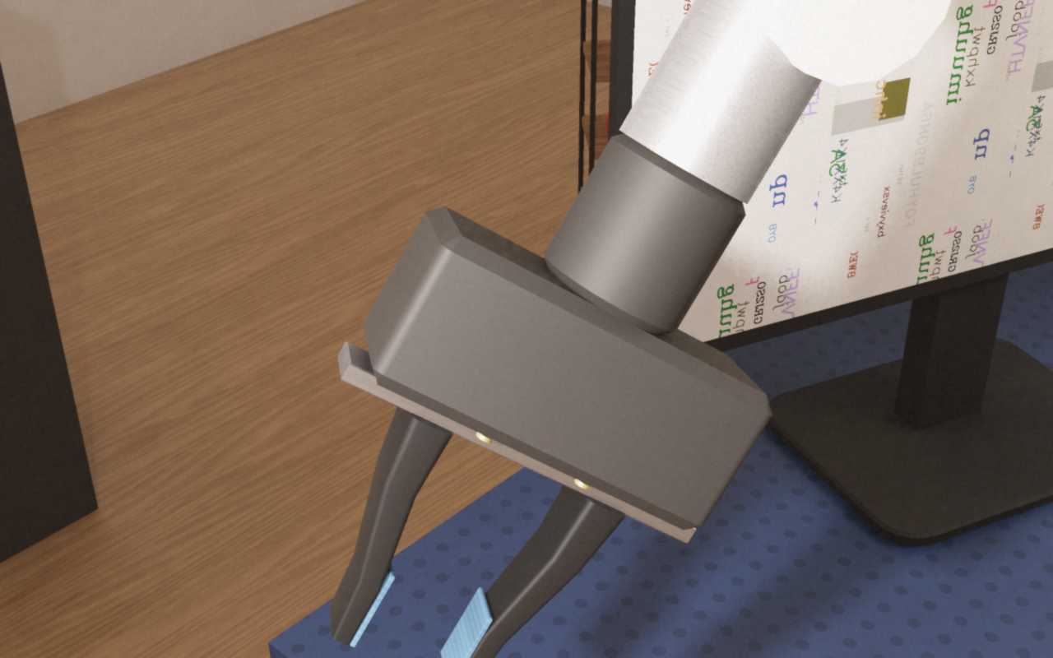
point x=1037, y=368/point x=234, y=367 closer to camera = Point x=1037, y=368.
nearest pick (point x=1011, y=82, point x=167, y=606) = Point x=1011, y=82.
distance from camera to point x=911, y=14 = 380 mm.
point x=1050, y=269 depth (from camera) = 1152 mm.
